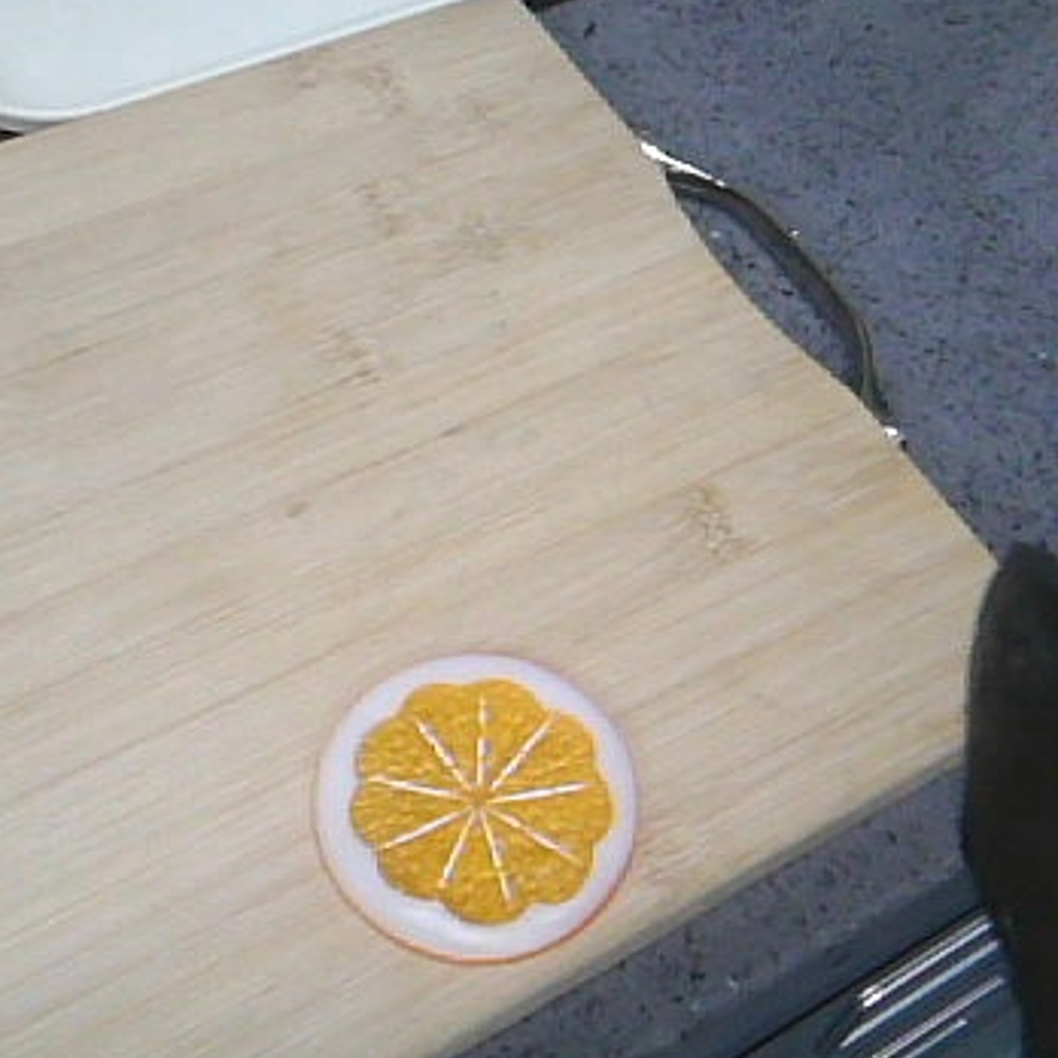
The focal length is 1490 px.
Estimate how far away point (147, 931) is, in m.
0.259
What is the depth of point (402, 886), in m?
0.262
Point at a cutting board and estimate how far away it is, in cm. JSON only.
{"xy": [150, 469], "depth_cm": 31.6}
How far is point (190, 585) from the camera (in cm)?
30.0
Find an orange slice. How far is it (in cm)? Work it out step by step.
Location: (475, 801)
Edge pixels: (317, 810), (636, 810)
Size in pixels = 636 - 317 = 319 px
True size ~ 5.8 cm
Distance = focal length * true size / size in pixels = 1490 * 5.8 / 319 = 27.1 cm
